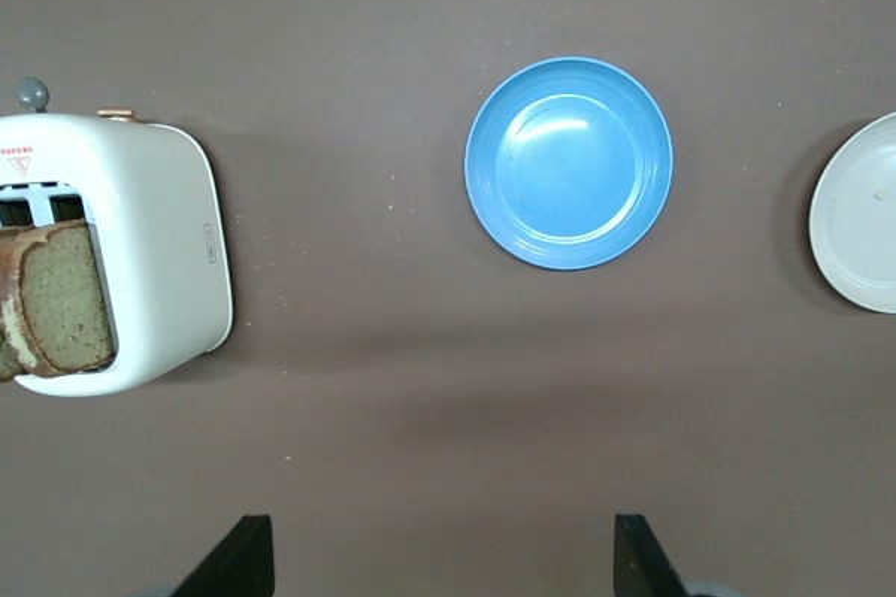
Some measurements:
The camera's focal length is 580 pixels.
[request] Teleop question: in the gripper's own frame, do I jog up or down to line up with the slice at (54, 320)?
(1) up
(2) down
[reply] (1)
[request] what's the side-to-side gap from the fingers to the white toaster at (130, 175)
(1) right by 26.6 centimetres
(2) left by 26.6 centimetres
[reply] (2)
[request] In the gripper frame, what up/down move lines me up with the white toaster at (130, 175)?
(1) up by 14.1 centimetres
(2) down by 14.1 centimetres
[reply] (1)
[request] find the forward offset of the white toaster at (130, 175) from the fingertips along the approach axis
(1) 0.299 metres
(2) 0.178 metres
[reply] (1)
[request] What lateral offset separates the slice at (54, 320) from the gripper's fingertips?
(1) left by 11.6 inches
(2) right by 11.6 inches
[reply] (1)
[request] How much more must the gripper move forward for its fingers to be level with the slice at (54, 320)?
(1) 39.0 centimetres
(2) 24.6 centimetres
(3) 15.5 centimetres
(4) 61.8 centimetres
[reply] (2)
